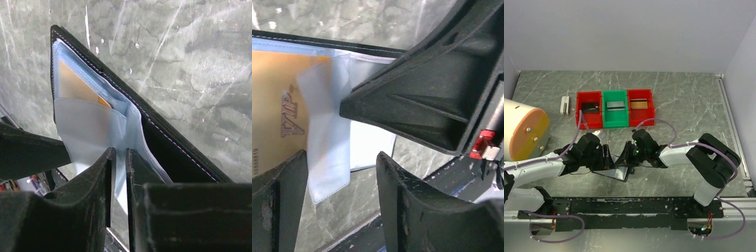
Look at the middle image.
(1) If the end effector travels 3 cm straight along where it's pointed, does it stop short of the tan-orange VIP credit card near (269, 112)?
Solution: no
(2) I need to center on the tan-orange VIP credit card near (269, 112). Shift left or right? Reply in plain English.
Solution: To grasp the tan-orange VIP credit card near (269, 112), the jaws have to slide left.
